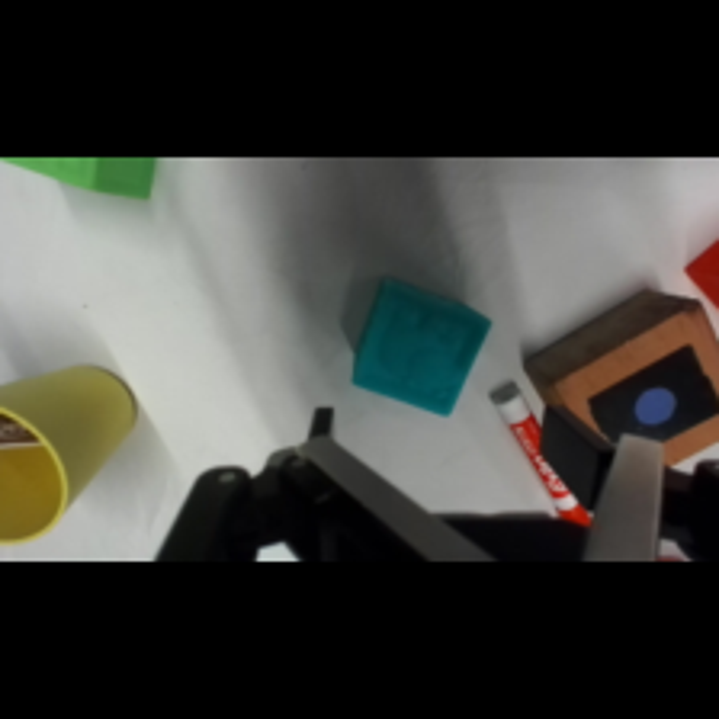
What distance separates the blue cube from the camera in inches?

7.8 inches

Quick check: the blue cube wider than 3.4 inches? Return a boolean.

false

